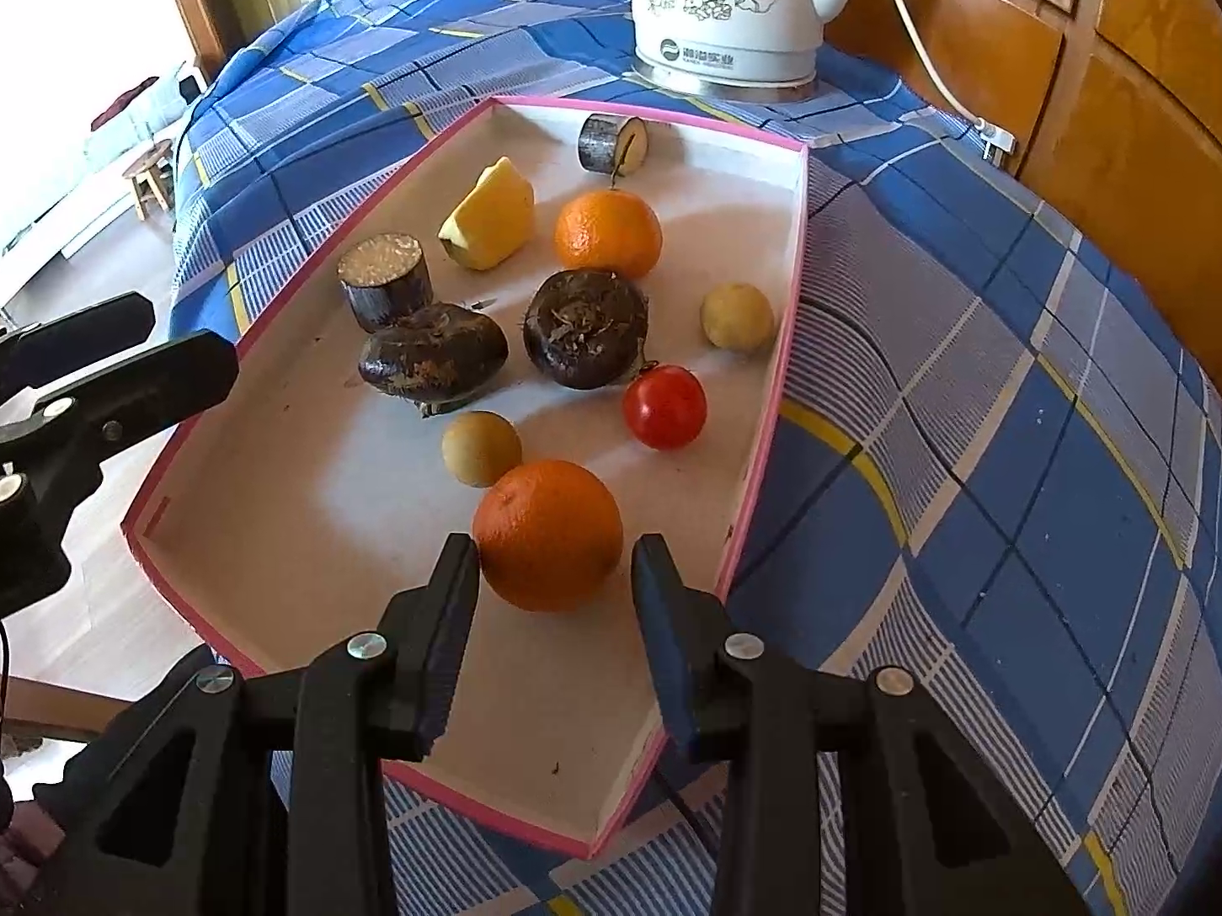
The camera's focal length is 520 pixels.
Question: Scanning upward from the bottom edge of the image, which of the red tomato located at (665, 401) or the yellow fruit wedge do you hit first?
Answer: The red tomato.

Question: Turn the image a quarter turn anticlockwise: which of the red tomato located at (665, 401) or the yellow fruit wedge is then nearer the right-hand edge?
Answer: The red tomato.

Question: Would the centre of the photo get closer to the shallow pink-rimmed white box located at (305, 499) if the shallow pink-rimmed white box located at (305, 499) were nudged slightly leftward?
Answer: No.

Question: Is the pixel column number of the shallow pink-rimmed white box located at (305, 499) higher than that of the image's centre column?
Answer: No.

